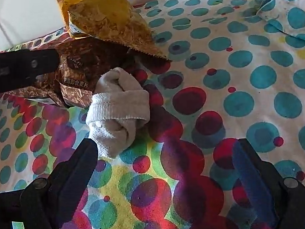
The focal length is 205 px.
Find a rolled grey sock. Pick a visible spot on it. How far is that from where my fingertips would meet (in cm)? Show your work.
Where the fingertips would meet: pixel (166, 143), depth ≈ 12.9 cm
Rolled grey sock: pixel (118, 106), depth ≈ 14.4 cm
Ahead = object depth - fingertip depth = 14.4 - 12.9 = 1.5 cm
Right of the fingertips ≈ -3.4 cm
Down from the fingertips ≈ -2.2 cm
Total distance = √(ahead² + right² + down²) = √(1.5² + (-3.4)² + (-2.2)²) = 4.3 cm
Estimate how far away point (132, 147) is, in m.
0.153
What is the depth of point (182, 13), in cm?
28.2
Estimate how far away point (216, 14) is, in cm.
25.3
